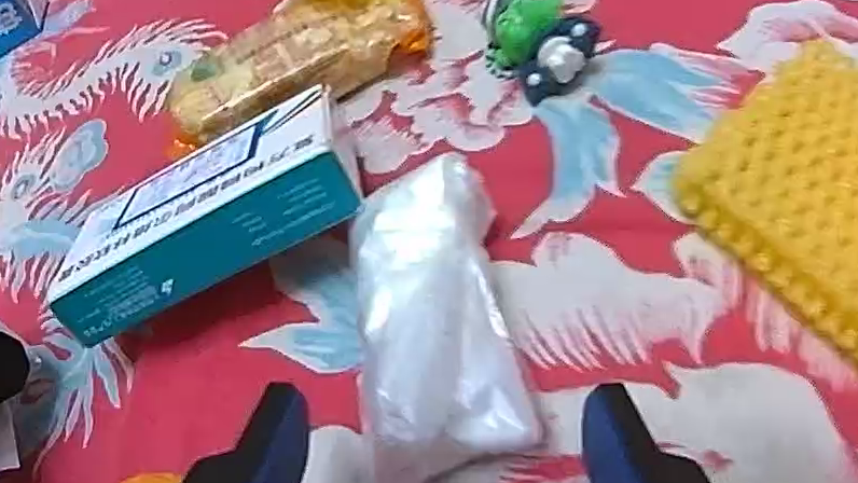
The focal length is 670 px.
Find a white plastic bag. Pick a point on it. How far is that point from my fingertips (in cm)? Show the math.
Where the fingertips would meet: pixel (445, 412), depth ≈ 12.9 cm
White plastic bag: pixel (446, 398), depth ≈ 12.6 cm
Ahead = object depth - fingertip depth = 12.6 - 12.9 = -0.3 cm
Right of the fingertips ≈ 0.0 cm
Down from the fingertips ≈ -0.4 cm
Straight-line distance = √(ahead² + right² + down²) = √((-0.3)² + 0.0² + (-0.4)²) = 0.5 cm
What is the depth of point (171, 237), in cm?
15.1
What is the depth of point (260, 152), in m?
0.164
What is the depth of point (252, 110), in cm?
20.4
